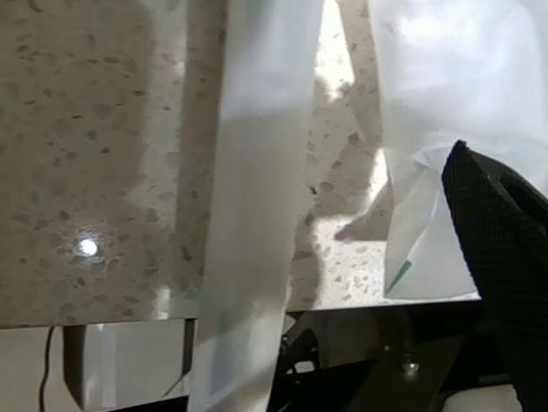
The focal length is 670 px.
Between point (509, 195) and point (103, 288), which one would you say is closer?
point (509, 195)

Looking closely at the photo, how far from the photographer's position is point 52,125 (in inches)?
5.53

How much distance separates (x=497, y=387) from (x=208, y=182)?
268 millimetres

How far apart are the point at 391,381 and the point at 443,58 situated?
0.857ft

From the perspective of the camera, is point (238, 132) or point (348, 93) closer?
point (238, 132)

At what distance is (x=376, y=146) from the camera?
0.561 feet

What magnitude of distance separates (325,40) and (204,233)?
0.06 m

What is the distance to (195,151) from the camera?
156mm

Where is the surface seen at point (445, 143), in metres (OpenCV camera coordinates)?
(0.036, -0.014, 0.153)

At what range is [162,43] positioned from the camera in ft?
0.46

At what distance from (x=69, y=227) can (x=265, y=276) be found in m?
0.05

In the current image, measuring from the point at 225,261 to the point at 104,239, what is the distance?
0.104 feet

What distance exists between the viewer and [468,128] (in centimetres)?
14.7

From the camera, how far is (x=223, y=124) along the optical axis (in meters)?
0.14

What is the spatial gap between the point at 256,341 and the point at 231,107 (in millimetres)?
59

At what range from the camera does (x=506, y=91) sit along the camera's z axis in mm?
143

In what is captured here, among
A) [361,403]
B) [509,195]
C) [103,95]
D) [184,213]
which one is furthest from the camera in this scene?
[361,403]

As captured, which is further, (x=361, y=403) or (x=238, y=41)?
(x=361, y=403)

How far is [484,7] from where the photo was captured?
0.14 metres

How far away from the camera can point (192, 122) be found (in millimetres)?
152

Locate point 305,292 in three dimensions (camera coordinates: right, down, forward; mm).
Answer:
(8, 24, 188)

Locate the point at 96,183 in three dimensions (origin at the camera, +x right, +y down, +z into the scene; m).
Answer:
(-0.042, -0.005, 0.151)

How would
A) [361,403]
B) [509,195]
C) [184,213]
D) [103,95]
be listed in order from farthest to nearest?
[361,403] > [184,213] > [103,95] > [509,195]
